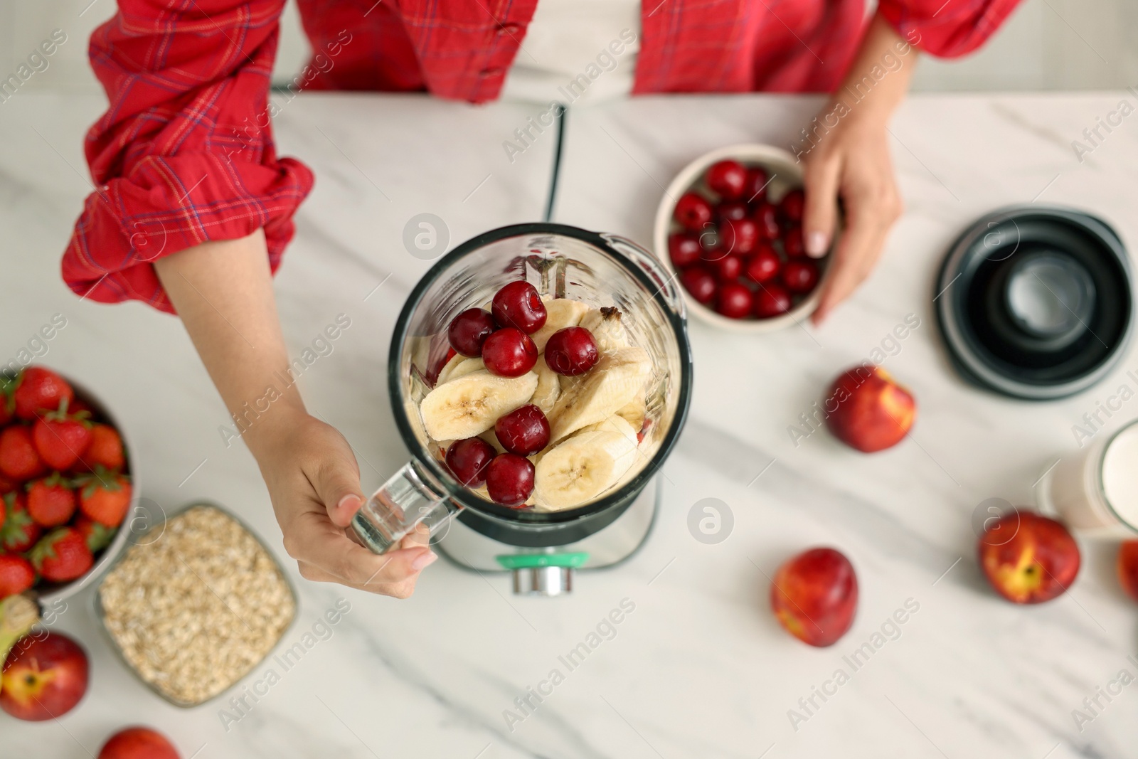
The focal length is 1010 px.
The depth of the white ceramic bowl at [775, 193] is 72 cm.
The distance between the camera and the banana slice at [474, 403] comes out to 48 cm.
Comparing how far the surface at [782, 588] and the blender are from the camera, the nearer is the blender.
